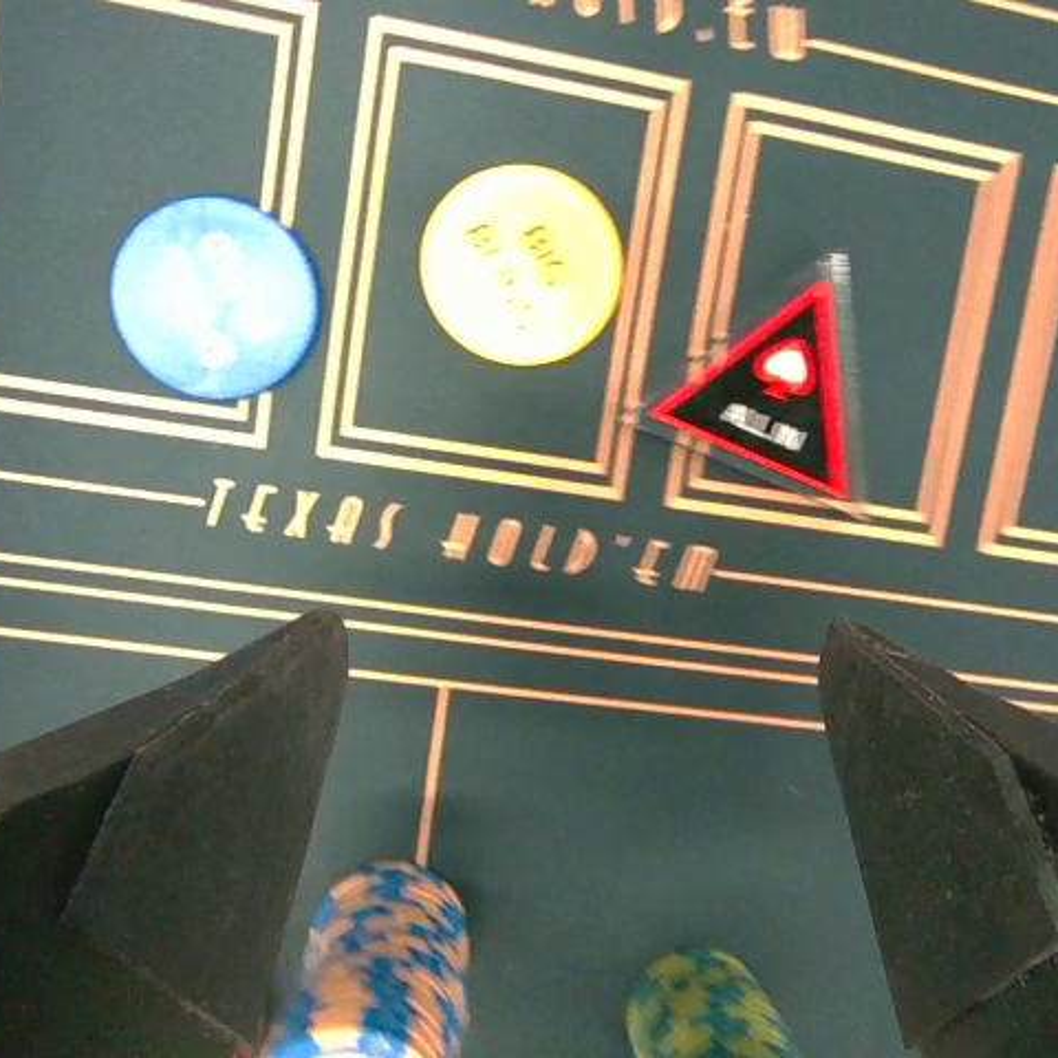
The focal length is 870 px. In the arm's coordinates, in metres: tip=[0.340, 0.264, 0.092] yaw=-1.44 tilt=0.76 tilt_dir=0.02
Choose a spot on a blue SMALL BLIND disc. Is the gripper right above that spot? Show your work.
Blue SMALL BLIND disc: pixel (214, 292)
Spot straight below the gripper: (554, 562)
Offset right in the image: about -0.083 m
Offset up in the image: about 0.068 m
Image right, in the arm's axes = (cos(yaw), sin(yaw)) = (cos(-1.44), sin(-1.44)) = (0.130, -0.991)
Image up, in the arm's axes = (-sin(yaw), cos(yaw)) = (0.991, 0.130)
Move = offset right * image right + offset up * image up = -0.083 * (0.130, -0.991) + 0.068 * (0.991, 0.130) = (0.057, 0.091) m
Goal = tip + move = (0.340, 0.264) + (0.057, 0.091) = (0.397, 0.355) m
Length of the move = sqrt(0.057^2 + 0.091^2) = 0.107 m
Lined up (within 0.02 m)? 0.107 >= 0.02, so no
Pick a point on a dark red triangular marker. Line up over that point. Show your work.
Dark red triangular marker: pixel (768, 402)
Spot straight below the gripper: (554, 562)
Offset right in the image: about 0.055 m
Offset up in the image: about 0.042 m
Image right, in the arm's axes = (cos(yaw), sin(yaw)) = (cos(-1.44), sin(-1.44)) = (0.130, -0.991)
Image up, in the arm's axes = (-sin(yaw), cos(yaw)) = (0.991, 0.130)
Move = offset right * image right + offset up * image up = 0.055 * (0.130, -0.991) + 0.042 * (0.991, 0.130) = (0.049, -0.049) m
Goal = tip + move = (0.340, 0.264) + (0.049, -0.049) = (0.389, 0.215) m
Length of the move = sqrt(0.049^2 + (-0.049)^2) = 0.069 m
Already lined up (within 0.02 m)? 0.069 >= 0.02, so no
